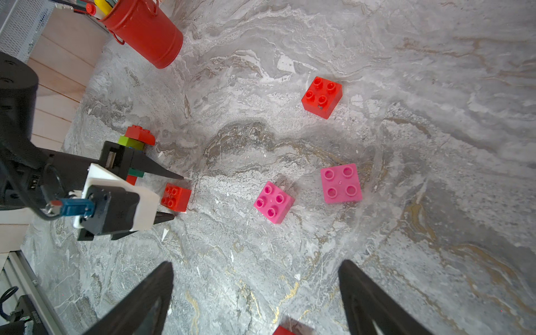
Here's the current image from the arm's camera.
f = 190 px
<question>How far forward along the approach axis does the pink brick sit relative to the gripper's fingertips in m? No need to be exact. Number only.</question>
<answer>0.10</answer>
<question>Does the end effector have to travel left to line up with the pink brick?</question>
<answer>no</answer>
